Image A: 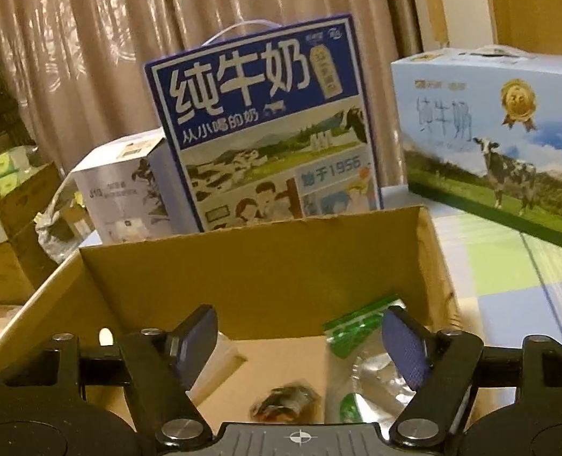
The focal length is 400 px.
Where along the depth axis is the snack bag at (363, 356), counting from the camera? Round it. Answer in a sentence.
The photo places the snack bag at (363, 356) at a depth of 29 cm.
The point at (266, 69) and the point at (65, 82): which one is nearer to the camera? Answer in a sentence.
Checking the point at (266, 69) against the point at (65, 82), the one with less depth is the point at (266, 69).
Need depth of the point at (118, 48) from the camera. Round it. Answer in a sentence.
The point at (118, 48) lies at roughly 142 cm from the camera.
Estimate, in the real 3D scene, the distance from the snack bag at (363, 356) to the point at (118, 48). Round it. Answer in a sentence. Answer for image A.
The distance from the snack bag at (363, 356) to the point at (118, 48) is 157 cm.
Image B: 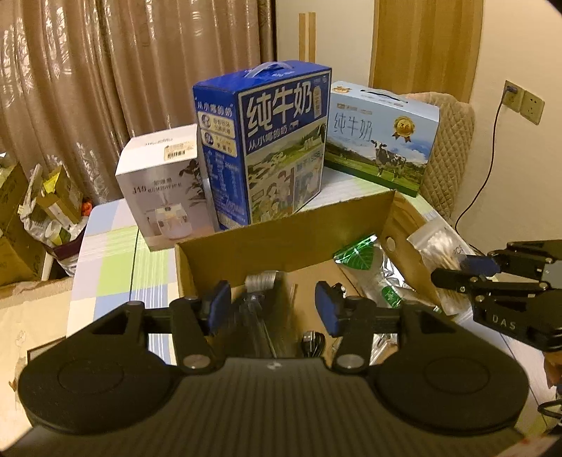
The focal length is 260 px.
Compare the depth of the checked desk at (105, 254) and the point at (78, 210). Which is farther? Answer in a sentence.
Of the checked desk at (105, 254) and the point at (78, 210), the one with the larger depth is the point at (78, 210).
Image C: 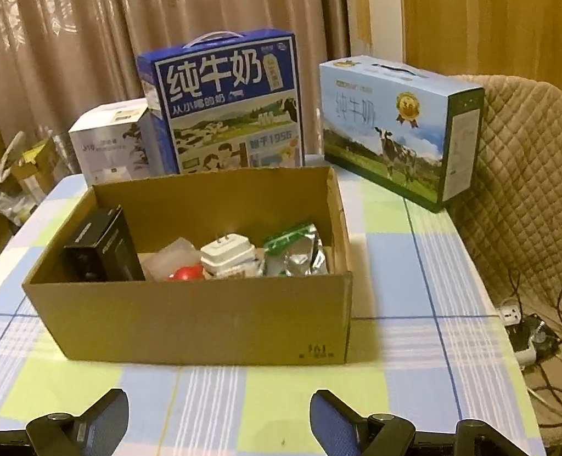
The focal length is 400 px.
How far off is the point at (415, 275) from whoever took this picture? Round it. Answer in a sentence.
Seen from the camera, the point at (415, 275) lies at a depth of 53 cm.
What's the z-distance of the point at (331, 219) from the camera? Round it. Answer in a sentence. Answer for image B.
Relative to the camera, the point at (331, 219) sits at a depth of 37 cm.
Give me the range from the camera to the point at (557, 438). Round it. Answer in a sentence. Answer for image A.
As far as I can tell, the point at (557, 438) is 5 cm from the camera.
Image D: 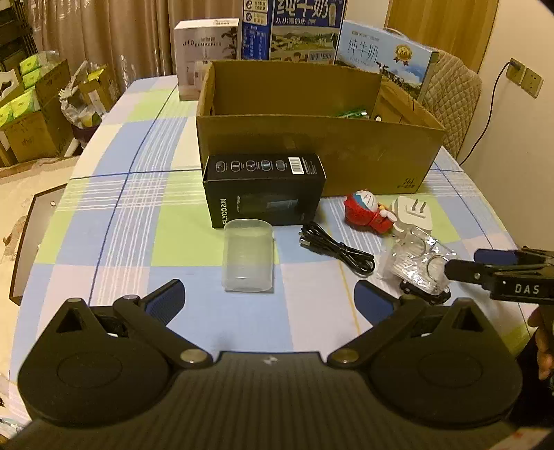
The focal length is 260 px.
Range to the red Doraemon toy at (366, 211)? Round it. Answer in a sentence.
The depth at the red Doraemon toy at (366, 211) is 30 cm.
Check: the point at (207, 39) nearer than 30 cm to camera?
No
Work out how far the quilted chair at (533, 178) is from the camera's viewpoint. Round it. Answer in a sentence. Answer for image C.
As far as I can tell, the quilted chair at (533, 178) is 77 cm from the camera.
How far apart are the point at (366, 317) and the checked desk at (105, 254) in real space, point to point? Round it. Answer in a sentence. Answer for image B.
The segment joining the point at (366, 317) and the checked desk at (105, 254) has a length of 53 cm.
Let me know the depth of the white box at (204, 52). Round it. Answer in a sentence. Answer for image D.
The z-distance from the camera to the white box at (204, 52) is 44 cm.
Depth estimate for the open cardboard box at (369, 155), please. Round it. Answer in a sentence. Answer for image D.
Measured from the camera, the open cardboard box at (369, 155) is 31 cm away.
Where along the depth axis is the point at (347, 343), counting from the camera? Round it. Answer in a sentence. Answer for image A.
The point at (347, 343) has a depth from the camera of 33 cm.
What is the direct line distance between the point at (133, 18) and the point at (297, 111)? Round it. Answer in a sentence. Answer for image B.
The point at (297, 111) lies at a distance from the point at (133, 18) of about 117 cm.
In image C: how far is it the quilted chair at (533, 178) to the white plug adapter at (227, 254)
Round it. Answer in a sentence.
The real-world distance between the quilted chair at (533, 178) and the white plug adapter at (227, 254) is approximately 69 cm.
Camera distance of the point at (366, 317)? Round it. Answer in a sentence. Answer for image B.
From the lens, the point at (366, 317) is about 9 cm away.
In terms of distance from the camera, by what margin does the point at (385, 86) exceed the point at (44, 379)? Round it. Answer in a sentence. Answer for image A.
Measured from the camera, the point at (385, 86) sits behind the point at (44, 379) by 119 cm.
